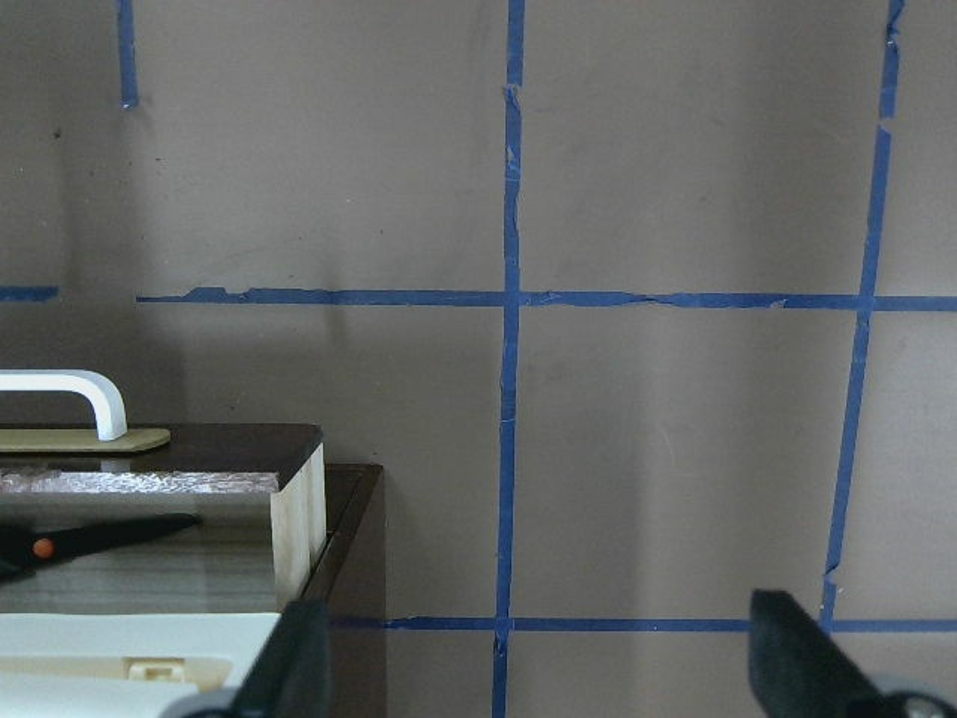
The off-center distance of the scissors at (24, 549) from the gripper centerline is 24.9 cm to the left.
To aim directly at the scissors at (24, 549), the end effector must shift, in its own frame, down.
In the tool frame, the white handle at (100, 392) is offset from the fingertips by 20.6 cm to the left, 1.9 cm up and 19.5 cm forward.
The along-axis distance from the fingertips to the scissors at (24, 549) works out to 19.1 cm.
